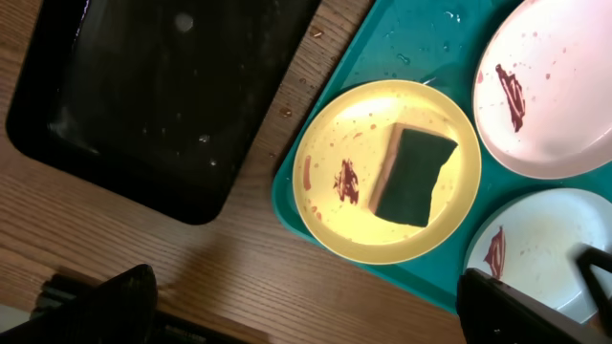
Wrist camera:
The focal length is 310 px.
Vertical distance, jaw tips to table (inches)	8.9
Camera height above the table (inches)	12.2
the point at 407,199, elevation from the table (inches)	1.4
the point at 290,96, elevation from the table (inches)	0.0
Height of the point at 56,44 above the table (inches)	0.9
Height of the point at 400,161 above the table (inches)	1.2
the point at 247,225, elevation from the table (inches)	0.0
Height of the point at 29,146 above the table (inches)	1.4
